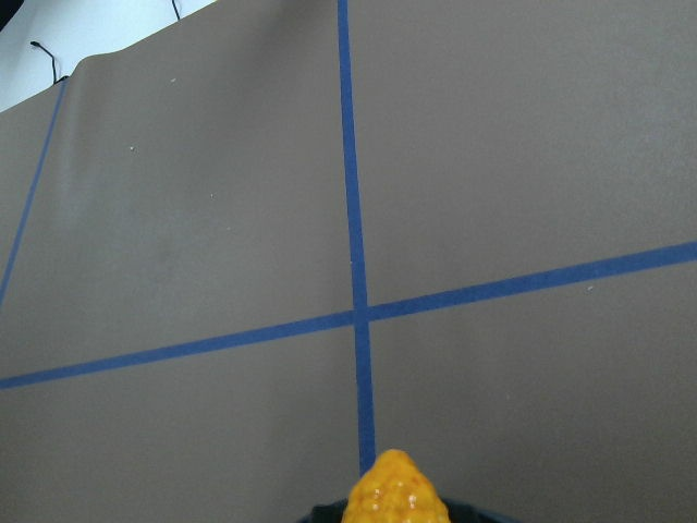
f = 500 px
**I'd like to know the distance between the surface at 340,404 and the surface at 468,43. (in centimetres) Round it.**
27 cm

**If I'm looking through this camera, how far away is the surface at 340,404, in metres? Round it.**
0.31 m

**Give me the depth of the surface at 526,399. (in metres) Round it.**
0.26 m

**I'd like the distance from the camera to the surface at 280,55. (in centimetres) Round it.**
46 cm

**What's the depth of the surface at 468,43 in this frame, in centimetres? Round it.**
37 cm

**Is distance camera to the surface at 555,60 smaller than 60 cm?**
yep

